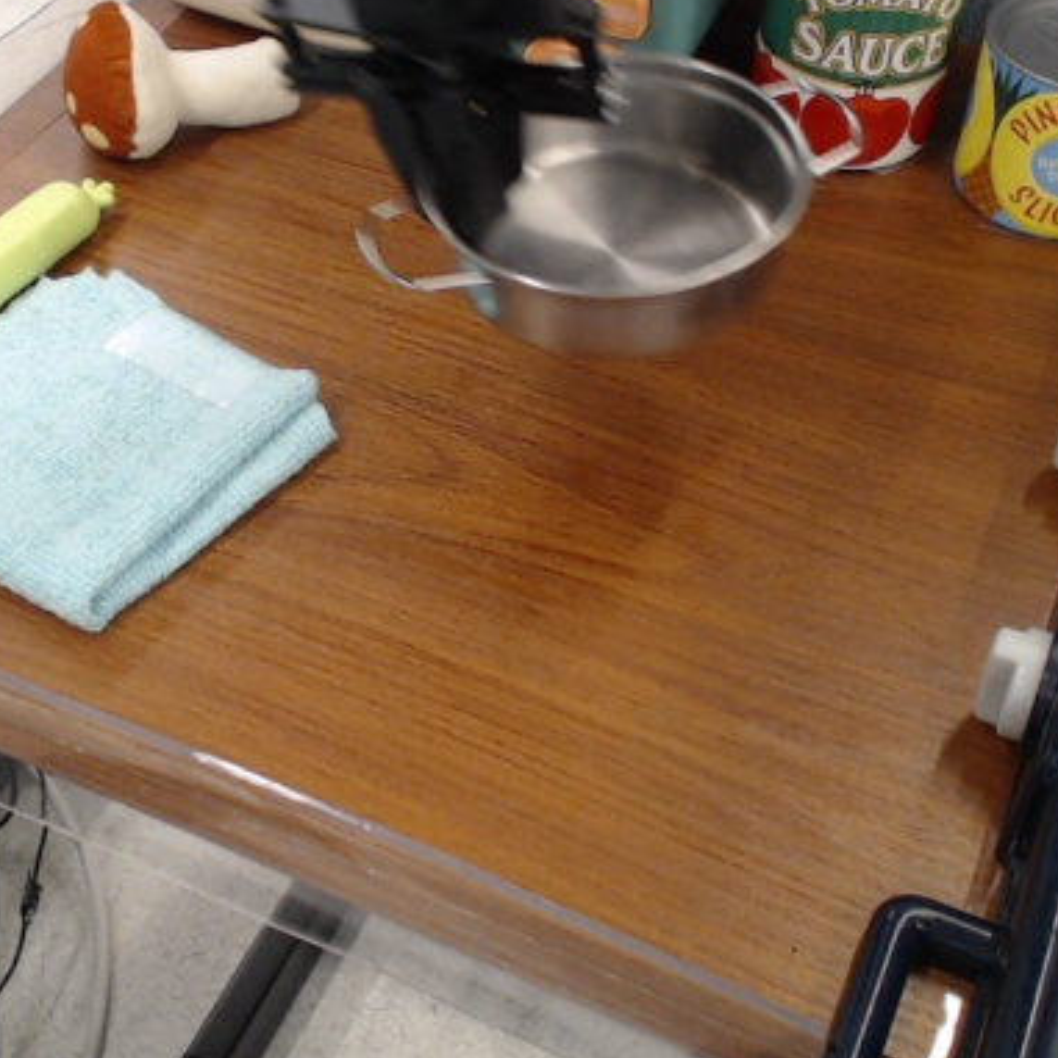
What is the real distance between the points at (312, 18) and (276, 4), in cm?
1.6
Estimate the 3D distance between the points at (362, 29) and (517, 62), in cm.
4.1
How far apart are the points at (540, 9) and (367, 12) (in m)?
0.045
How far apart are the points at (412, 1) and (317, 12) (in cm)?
3.7
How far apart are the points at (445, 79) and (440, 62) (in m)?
0.006
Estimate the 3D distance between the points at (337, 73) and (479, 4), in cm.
5.3
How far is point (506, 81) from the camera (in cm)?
43.6
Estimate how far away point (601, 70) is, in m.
0.424
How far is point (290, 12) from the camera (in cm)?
45.1
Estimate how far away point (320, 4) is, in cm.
44.9
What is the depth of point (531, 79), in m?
0.432
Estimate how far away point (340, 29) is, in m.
0.442
